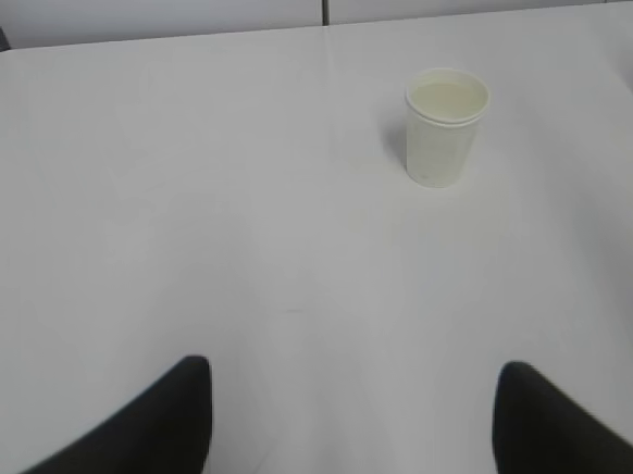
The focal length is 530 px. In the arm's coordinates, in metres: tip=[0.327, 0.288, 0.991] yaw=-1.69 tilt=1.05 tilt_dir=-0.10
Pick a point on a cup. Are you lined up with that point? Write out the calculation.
Cup: at (446, 98)
Going straight down, the gripper lands: below the picture
Gap right in the picture ~ 0.074 m
Gap up in the picture ~ 0.342 m
Picture right, in the arm's axes = (cos(yaw), sin(yaw)) = (cos(-1.69), sin(-1.69)) = (-0.119, -0.993)
Picture up, in the arm's axes = (-sin(yaw), cos(yaw)) = (0.993, -0.119)
Move = gap right * picture right + gap up * picture up = 0.074 * (-0.119, -0.993) + 0.342 * (0.993, -0.119) = (0.331, -0.114) m
New position = tip + move = (0.327, 0.288) + (0.331, -0.114) = (0.658, 0.174) m
Length of the move = sqrt(0.331**2 + (-0.114)**2) = 0.350 m
Lined up (within 0.02 m)? 0.350 >= 0.02, so no
